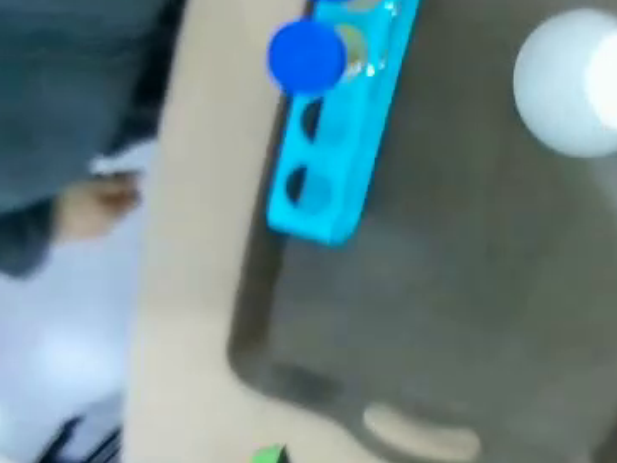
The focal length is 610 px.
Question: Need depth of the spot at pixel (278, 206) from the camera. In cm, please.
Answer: Roughly 34cm from the viewpoint.

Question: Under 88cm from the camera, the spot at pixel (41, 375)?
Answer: nope

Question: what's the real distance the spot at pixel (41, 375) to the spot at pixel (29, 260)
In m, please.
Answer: Roughly 1.43m.

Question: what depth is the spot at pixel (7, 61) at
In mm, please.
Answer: It's 305mm away.

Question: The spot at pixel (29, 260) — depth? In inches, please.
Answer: It's 20in away.

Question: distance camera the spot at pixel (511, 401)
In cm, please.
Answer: I'd say 39cm.

